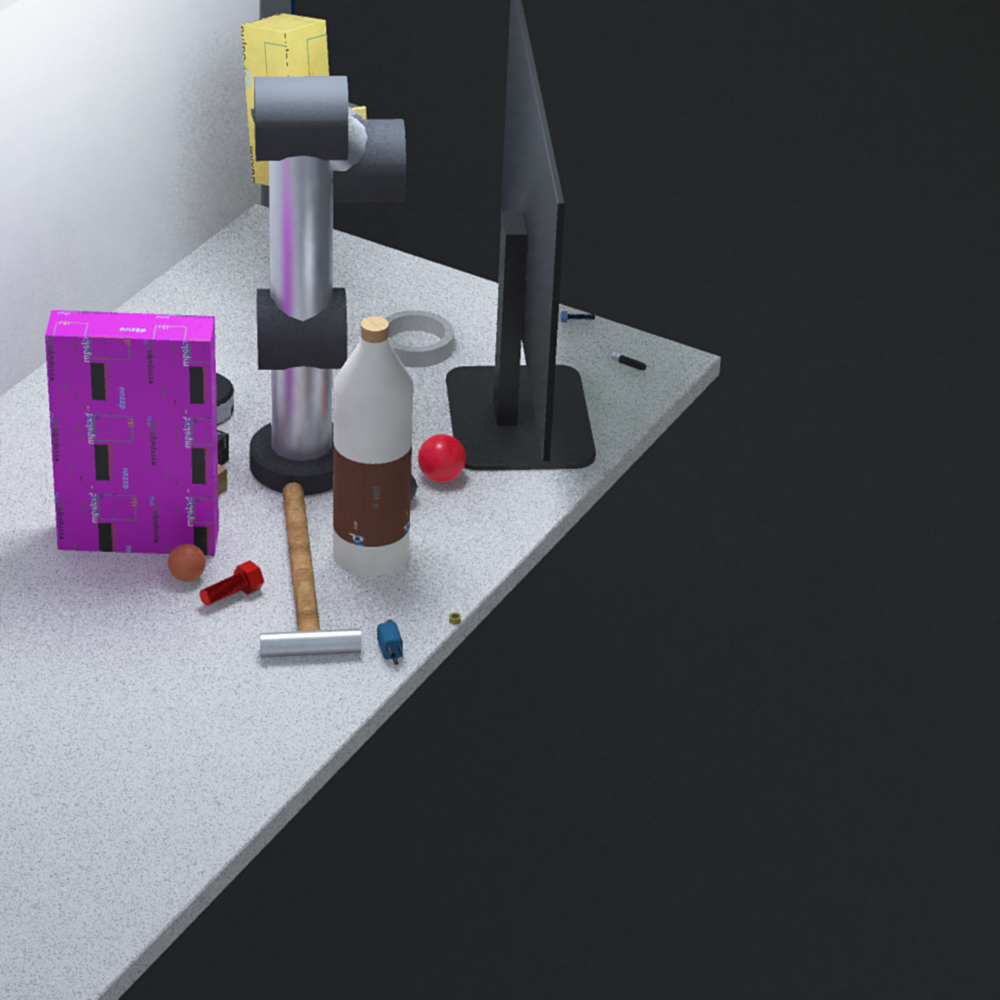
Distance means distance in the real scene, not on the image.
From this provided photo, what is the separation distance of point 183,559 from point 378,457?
252 millimetres

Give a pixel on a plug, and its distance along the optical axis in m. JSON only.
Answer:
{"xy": [390, 641], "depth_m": 3.250}

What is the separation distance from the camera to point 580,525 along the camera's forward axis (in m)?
4.86

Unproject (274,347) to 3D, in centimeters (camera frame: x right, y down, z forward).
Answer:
(-25.8, -17.5, 340.2)

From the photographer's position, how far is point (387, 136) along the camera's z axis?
334.7 cm

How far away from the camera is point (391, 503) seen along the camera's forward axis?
333.9 centimetres

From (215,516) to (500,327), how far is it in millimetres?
430

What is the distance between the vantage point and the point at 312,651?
3254 mm

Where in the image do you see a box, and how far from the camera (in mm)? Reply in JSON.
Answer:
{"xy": [133, 431], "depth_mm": 3308}

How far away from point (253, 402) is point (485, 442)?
30.0cm

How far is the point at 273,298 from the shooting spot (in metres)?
3.40

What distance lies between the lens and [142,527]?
11.104 feet

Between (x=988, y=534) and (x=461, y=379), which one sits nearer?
(x=461, y=379)

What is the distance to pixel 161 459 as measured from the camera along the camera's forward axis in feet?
10.92

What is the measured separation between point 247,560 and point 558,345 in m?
0.60

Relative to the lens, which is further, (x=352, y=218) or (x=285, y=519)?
(x=352, y=218)

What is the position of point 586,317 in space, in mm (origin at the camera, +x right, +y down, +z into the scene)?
(112, -236, 3844)

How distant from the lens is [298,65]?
359.5 centimetres

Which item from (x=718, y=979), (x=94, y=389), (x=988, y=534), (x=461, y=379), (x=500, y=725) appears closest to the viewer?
(x=94, y=389)
